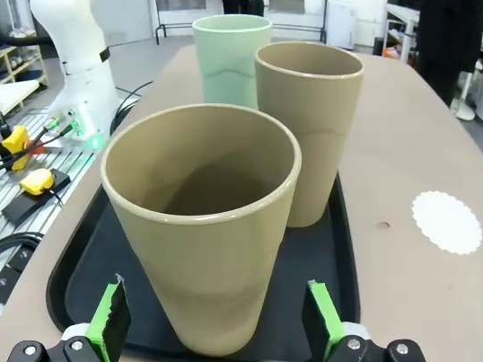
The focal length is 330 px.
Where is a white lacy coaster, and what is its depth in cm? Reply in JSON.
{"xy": [446, 221], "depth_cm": 29.7}
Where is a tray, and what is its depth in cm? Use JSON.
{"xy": [315, 251], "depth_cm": 28.4}
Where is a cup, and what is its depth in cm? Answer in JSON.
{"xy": [199, 178], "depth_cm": 19.5}
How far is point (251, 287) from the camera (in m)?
0.152
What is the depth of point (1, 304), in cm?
41.1
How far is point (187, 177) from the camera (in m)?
0.194
